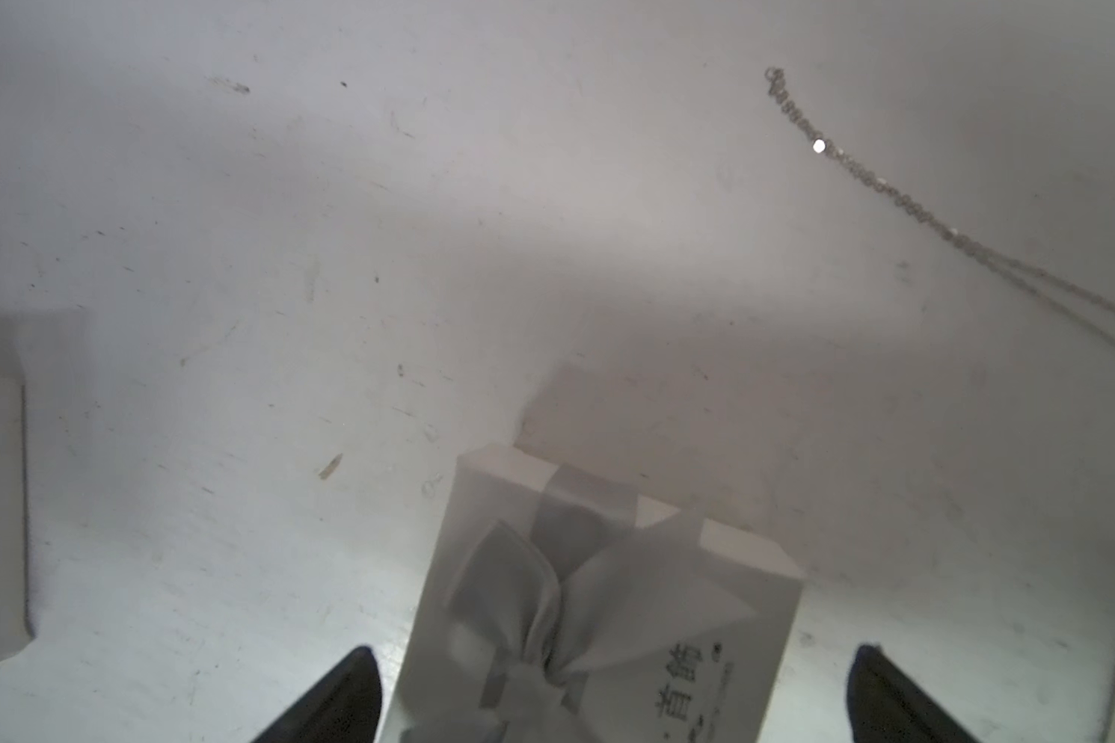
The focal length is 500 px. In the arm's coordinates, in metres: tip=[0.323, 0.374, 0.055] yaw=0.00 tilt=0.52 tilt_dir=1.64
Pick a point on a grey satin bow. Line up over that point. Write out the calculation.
Grey satin bow: at (600, 640)
Where the gripper would land: (618, 660)
Error right in the picture ≈ -0.004 m
Error up in the picture ≈ 0.004 m
Picture right, in the arm's axes = (cos(yaw), sin(yaw)) = (cos(0.00), sin(0.00)) = (1.000, 0.000)
Picture up, in the arm's axes = (-sin(yaw), cos(yaw)) = (0.000, 1.000)
Move = error right × picture right + error up × picture up = -0.004 × (1.000, 0.000) + 0.004 × (0.000, 1.000) = (-0.004, 0.004) m
Target = tip + move = (0.323, 0.374) + (-0.004, 0.004) = (0.319, 0.378) m
Length of the move = √((-0.004)² + 0.004²) = 0.006 m
Lined up already (within 0.02 m)? 0.006 < 0.02, so yes
